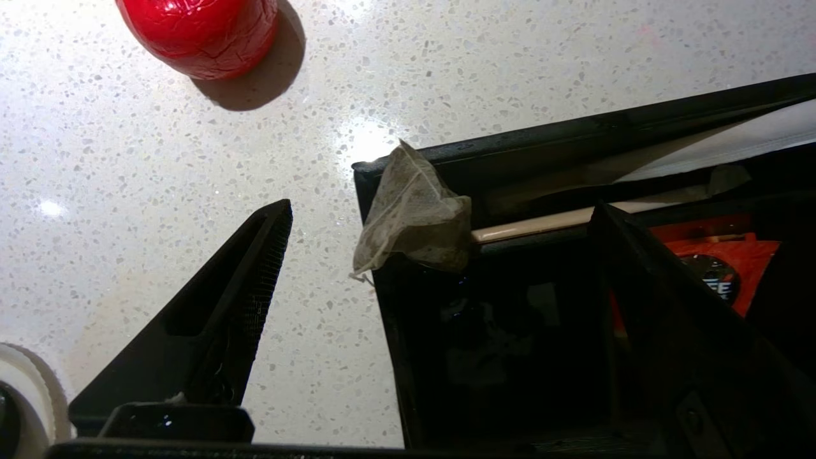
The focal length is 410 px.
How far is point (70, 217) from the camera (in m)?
0.248
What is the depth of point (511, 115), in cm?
23.3
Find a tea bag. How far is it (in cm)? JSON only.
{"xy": [417, 222], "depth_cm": 12.3}
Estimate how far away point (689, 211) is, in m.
0.157
